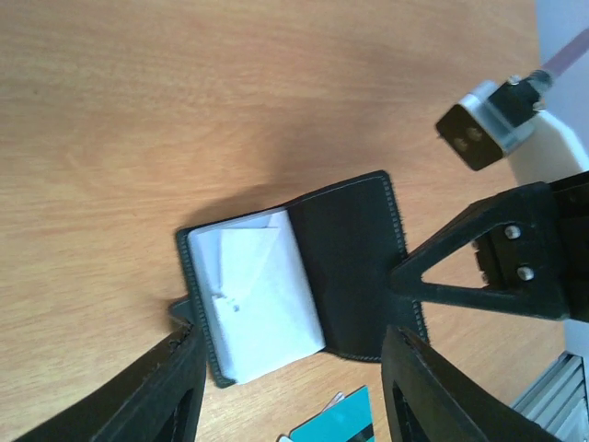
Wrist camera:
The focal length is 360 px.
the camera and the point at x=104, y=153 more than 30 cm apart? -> No.
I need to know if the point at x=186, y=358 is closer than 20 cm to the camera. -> Yes.
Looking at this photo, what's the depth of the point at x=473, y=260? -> 42.8 cm.
